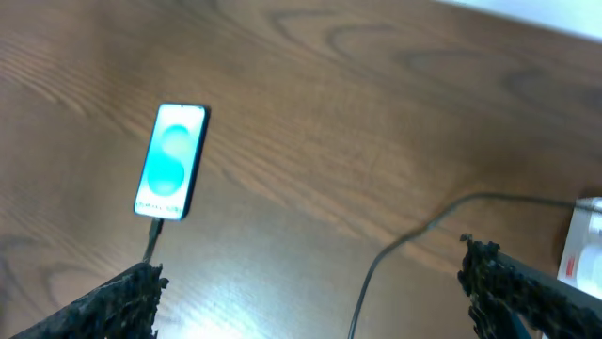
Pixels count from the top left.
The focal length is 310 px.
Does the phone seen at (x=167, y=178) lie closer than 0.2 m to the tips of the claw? nope
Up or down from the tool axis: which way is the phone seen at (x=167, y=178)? down
